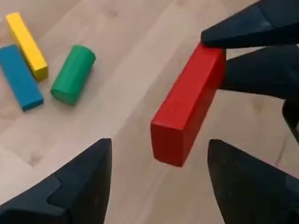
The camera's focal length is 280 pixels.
image from the wrist: is it up or down to get on the yellow bar at [27, 44]
A) up
B) down
A
In gripper-forward terms, how far away is the blue bar at [18, 77] from the tips?
A) 7.3 in
B) 12.0 in
C) 4.5 in
D) 2.7 in
A
What's the horizontal offset of the yellow bar at [27, 44] from the tool tip in this view?
A) 4.9 in to the left
B) 4.9 in to the right
A
From the jaws, how far left or right is the green cylinder at [71, 74]?
A) 3.0 in to the left
B) 3.0 in to the right
A
In which direction and by how much should the end effector translate sideways to align with the blue bar at [18, 77]?
A) 5.2 in to the right
B) 5.2 in to the left
B
How far forward until the jaws are level with the yellow bar at [27, 44]?
A) 4.5 in
B) 14.7 in
C) 8.1 in
C
Looking down the gripper's axis, how far ahead of the tips is the green cylinder at [71, 74]?
A) 7.6 in
B) 1.1 in
C) 3.9 in
D) 2.1 in
A
